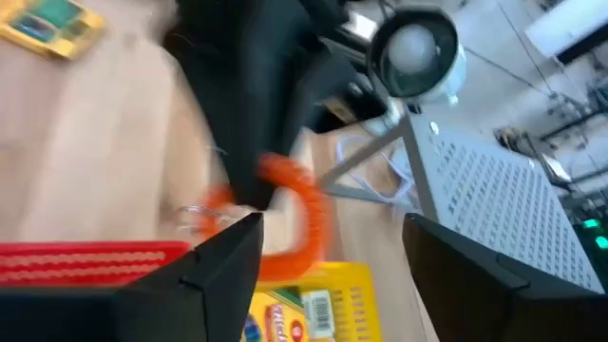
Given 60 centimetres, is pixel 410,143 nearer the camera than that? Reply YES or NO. YES
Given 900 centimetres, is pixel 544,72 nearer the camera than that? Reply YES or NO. YES
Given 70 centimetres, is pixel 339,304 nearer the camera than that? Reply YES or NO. YES
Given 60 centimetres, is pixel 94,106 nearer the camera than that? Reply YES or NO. YES
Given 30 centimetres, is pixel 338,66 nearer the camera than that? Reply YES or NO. YES
